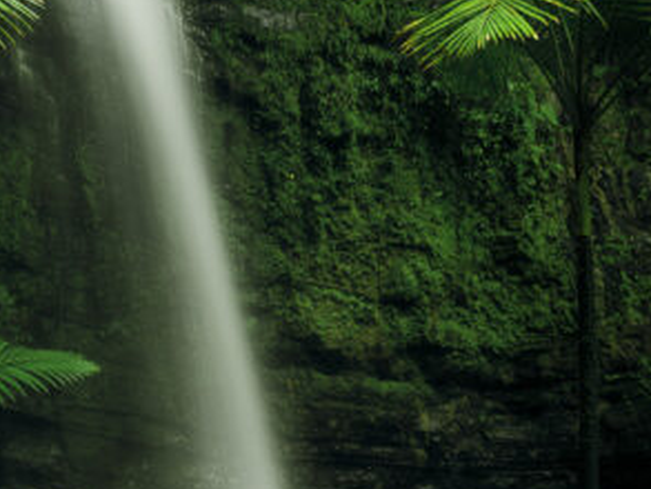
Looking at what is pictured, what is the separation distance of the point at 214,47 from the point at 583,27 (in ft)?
12.4

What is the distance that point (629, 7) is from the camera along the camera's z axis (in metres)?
3.92

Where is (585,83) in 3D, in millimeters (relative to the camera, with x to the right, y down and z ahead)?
(1185, -735, 3951)

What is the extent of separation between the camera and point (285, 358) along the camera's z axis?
684 cm

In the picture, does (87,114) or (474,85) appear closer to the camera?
(474,85)

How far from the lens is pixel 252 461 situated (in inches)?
264

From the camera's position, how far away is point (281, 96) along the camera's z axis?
23.3ft

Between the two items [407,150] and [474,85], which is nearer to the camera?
[474,85]

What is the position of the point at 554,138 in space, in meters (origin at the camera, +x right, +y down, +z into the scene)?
(1.91, -0.88, 7.30)

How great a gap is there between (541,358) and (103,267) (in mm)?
3331

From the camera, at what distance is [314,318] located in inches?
272

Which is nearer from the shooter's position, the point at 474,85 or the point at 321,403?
the point at 474,85

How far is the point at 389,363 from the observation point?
692cm

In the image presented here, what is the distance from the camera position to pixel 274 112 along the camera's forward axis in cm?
709

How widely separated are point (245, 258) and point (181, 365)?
0.89m

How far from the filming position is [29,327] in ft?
20.3

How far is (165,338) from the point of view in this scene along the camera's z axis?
21.7 feet

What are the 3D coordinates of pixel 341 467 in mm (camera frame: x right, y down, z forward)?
(140, 1637, 6828)

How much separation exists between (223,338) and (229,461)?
0.86 metres

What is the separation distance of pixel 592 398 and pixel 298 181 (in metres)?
3.54

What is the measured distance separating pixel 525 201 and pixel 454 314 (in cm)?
110
